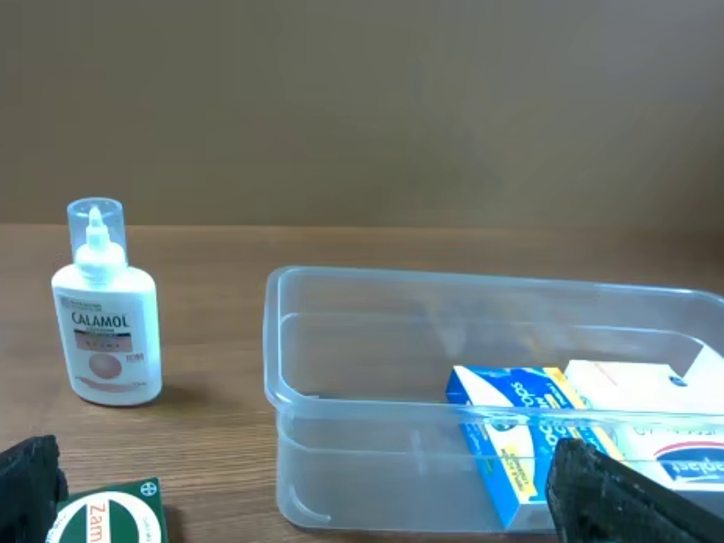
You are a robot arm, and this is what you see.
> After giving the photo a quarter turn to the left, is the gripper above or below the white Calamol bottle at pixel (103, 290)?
above
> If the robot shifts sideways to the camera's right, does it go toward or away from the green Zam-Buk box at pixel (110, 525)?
away from
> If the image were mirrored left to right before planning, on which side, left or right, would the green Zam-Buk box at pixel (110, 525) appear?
right
